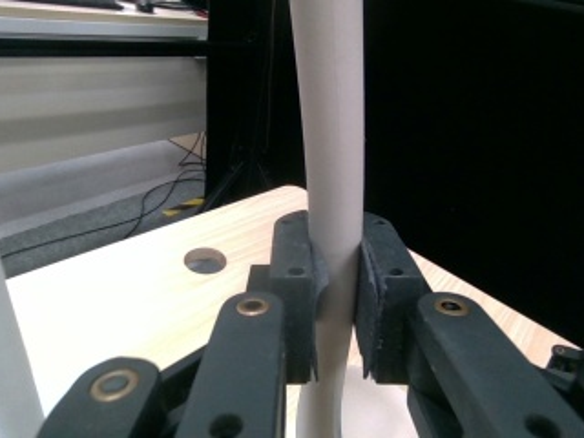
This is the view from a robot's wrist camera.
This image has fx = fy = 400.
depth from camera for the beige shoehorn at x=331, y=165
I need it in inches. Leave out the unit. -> 3.2
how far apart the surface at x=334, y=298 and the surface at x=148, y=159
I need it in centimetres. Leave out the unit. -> 191.1
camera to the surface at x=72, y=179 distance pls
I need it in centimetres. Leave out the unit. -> 160.8
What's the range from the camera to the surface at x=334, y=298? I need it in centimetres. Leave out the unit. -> 9.3
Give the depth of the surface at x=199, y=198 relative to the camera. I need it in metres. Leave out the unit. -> 1.874
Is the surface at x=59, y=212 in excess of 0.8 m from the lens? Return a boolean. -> true
